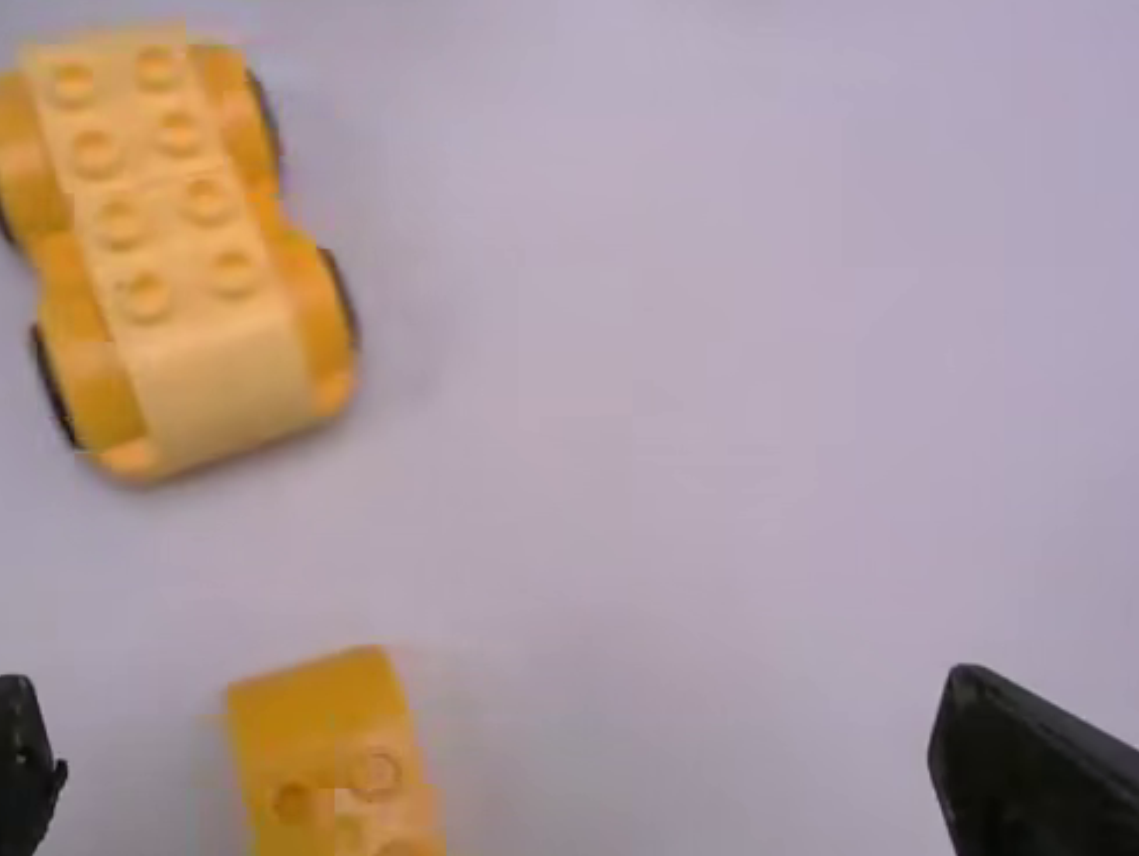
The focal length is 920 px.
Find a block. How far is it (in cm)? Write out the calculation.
Pixel: (340, 799)
Endpoints: (249, 826), (433, 786)
Size in the image = √((433 − 249)² + (826 − 786)²) = 188 px
Real size ≈ 3.2 cm
Distance from the camera = focal length × real size ÷ size in the image = 920 × 3.2 ÷ 188 = 15.7 cm
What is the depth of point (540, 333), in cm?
22.4
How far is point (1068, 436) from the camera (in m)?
0.248
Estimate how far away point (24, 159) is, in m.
0.174
